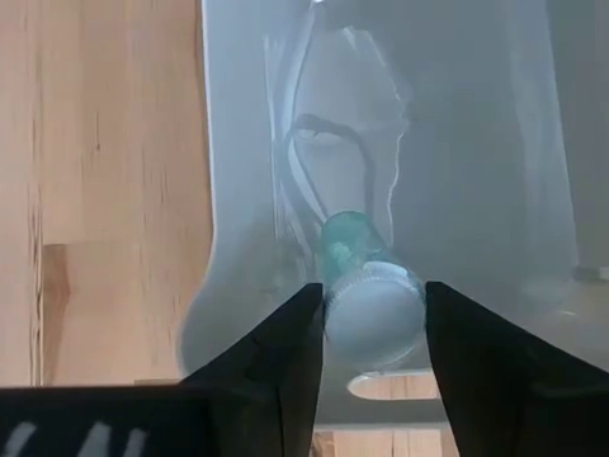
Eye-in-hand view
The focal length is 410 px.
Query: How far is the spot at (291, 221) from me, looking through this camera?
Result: Approximately 17.6cm.
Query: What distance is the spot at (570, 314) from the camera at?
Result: 15.2cm, roughly.
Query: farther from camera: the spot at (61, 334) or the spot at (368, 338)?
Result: The spot at (61, 334) sits farther back.
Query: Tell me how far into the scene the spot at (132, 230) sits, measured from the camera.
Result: Its depth is about 19.3cm.
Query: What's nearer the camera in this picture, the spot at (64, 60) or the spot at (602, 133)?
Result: The spot at (602, 133) is nearer.
